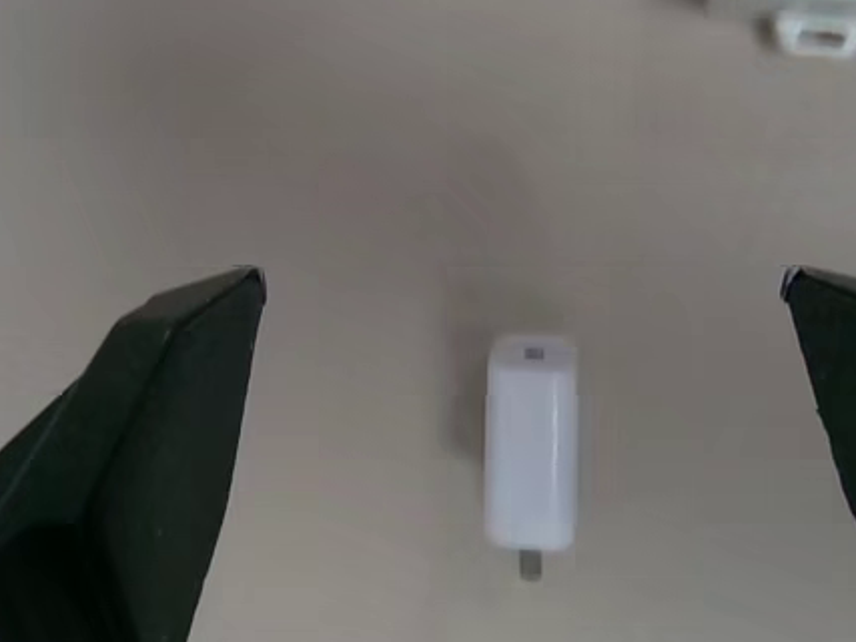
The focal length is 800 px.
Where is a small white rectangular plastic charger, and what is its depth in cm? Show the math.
Location: (532, 438)
Endpoints: (484, 457), (578, 457)
Span in pixels = 578 - 484 = 94 px
Real span ≈ 2.2 cm
Depth = focal length * real span / span in pixels = 800 * 2.2 / 94 = 18.7 cm
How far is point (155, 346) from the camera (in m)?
0.07
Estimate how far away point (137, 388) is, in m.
0.07
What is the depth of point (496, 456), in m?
0.18
